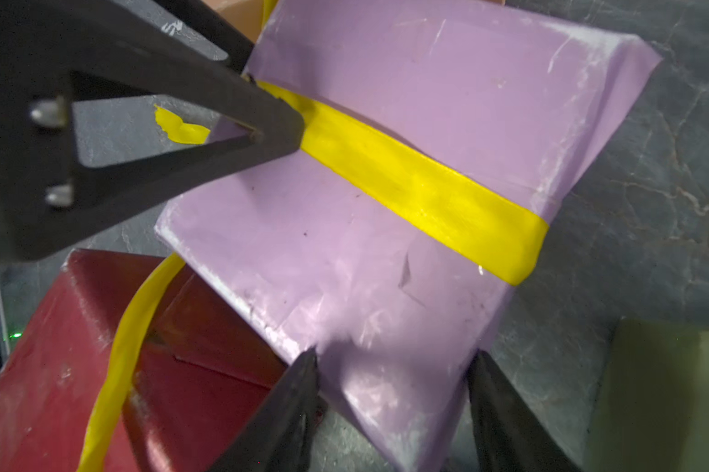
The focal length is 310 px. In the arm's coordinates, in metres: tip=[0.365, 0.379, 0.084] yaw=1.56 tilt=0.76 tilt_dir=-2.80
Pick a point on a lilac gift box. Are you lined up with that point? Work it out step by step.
Lilac gift box: pixel (505, 89)
Where the gripper would land if lowered vertically: (392, 371)
Error right in the picture ≈ 0.039 m
Error up in the picture ≈ 0.080 m
Picture right, in the arm's axes = (cos(yaw), sin(yaw)) = (cos(1.56), sin(1.56)) = (0.011, 1.000)
Picture up, in the arm's axes = (-sin(yaw), cos(yaw)) = (-1.000, 0.011)
Move = error right · picture right + error up · picture up = 0.039 · (0.011, 1.000) + 0.080 · (-1.000, 0.011) = (-0.080, 0.040) m
Target = tip + move = (0.365, 0.379) + (-0.080, 0.040) = (0.285, 0.419) m
Distance to move = √((-0.080)² + 0.040²) = 0.089 m
Lined up (within 0.02 m)? 0.089 ≥ 0.02, so no
